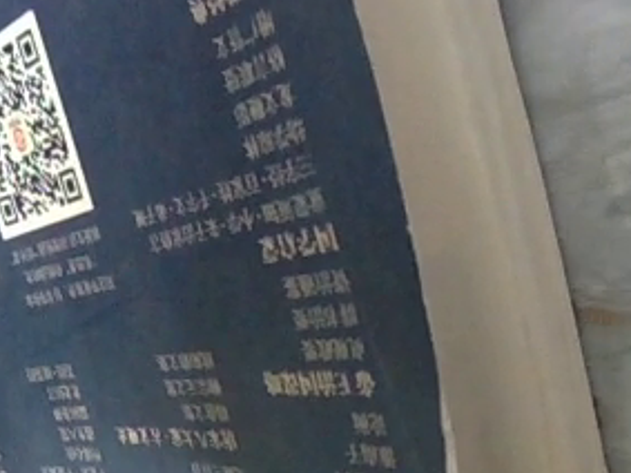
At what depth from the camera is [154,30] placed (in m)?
0.103

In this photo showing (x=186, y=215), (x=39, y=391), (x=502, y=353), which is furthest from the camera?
(x=39, y=391)

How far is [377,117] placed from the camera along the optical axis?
8.7 cm

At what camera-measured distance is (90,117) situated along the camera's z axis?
4.39 inches

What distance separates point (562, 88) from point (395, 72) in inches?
0.65

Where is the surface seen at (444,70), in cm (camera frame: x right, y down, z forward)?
(1.2, -1.5, 8.2)

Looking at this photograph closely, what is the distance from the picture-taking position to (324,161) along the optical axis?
0.300 feet

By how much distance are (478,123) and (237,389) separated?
0.145 ft

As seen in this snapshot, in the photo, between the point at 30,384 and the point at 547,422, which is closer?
the point at 547,422

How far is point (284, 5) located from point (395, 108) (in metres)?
0.016

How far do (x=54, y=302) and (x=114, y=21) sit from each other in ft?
0.133

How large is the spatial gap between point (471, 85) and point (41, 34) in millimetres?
60

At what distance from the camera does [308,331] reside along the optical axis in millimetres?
97

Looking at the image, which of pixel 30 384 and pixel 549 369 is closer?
pixel 549 369

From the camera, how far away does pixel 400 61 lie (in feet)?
0.277

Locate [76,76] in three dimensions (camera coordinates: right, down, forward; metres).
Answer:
(-0.030, -0.020, 0.112)

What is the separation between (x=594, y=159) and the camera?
8.6 centimetres

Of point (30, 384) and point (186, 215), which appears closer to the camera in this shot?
point (186, 215)

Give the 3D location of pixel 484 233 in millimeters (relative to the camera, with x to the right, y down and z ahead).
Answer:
(16, 0, 83)

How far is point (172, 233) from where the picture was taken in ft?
0.350

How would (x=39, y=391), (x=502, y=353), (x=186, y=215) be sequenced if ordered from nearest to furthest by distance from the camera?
(x=502, y=353)
(x=186, y=215)
(x=39, y=391)

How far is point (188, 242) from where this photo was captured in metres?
0.105
